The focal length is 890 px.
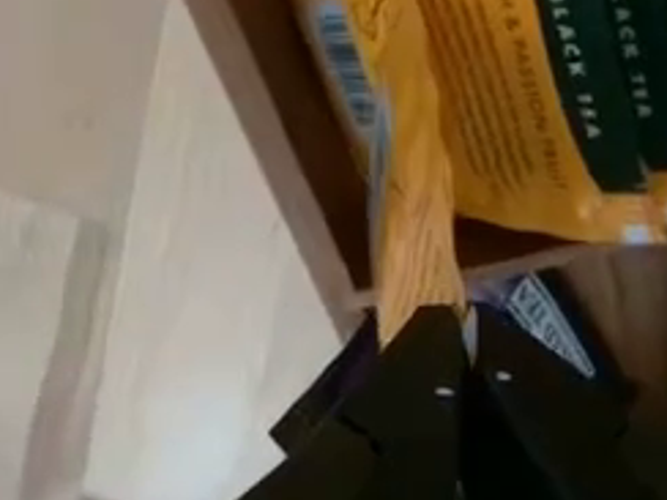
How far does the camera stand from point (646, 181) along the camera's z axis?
0.142 meters

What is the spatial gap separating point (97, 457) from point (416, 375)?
22.6 cm

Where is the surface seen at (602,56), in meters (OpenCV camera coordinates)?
(0.042, -0.030, 0.133)

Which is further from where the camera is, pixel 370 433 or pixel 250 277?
pixel 250 277

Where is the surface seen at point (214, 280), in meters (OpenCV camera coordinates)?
(-0.032, 0.008, 0.242)

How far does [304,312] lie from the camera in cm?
24.1

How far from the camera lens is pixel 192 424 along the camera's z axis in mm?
272

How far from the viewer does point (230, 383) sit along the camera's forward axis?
0.260 m

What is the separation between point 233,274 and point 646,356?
0.108 m

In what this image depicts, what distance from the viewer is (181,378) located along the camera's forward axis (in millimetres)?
263

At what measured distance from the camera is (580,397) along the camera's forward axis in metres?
0.078

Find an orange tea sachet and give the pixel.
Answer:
[416, 187]

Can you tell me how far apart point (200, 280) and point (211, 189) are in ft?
0.093

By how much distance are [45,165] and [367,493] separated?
191mm

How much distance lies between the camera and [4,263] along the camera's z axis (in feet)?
0.832

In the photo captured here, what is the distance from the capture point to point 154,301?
25.0cm

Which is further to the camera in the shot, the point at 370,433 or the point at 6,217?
the point at 6,217
